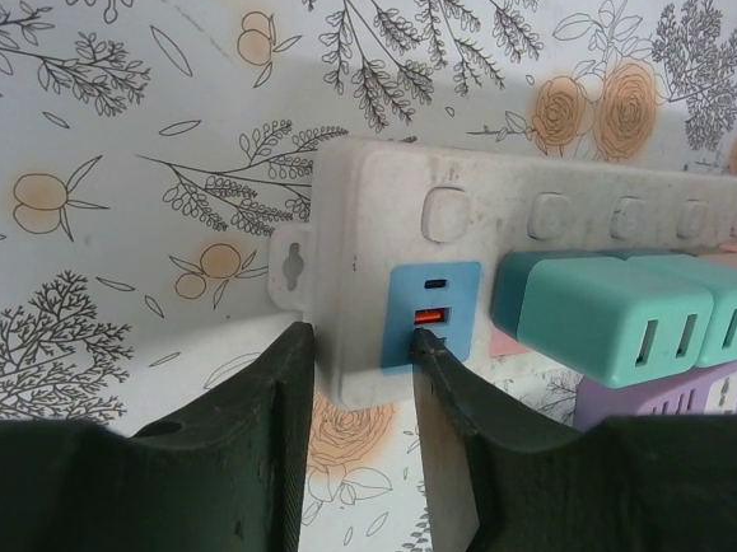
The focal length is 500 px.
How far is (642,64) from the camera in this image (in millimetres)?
211

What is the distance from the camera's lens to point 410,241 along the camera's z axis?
0.138 m

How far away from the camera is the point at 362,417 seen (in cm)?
18.9

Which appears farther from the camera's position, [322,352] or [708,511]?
[322,352]

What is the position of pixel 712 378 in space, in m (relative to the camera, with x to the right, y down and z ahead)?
(0.174, 0.052, 0.254)

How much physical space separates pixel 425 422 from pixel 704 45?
0.227 m

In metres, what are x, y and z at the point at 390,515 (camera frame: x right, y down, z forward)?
(0.009, 0.102, 0.211)

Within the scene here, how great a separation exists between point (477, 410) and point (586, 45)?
169mm

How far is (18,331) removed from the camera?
0.125 m

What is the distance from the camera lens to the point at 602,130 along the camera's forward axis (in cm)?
21.0

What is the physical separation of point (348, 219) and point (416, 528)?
0.159 m

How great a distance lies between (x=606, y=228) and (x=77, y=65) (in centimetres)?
16.1

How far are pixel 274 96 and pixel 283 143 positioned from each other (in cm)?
1.3

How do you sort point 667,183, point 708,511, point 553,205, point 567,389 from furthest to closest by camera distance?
point 567,389, point 667,183, point 553,205, point 708,511

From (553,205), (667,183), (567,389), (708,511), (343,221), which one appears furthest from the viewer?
(567,389)

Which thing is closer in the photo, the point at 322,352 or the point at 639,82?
the point at 322,352

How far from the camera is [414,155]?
0.430 feet

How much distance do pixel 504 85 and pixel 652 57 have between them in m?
0.083

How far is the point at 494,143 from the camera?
0.184m

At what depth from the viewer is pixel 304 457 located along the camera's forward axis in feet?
0.428

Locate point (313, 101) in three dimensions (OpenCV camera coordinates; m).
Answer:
(-0.016, -0.052, 0.146)

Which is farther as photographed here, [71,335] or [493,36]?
[493,36]

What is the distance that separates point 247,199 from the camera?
14.5cm
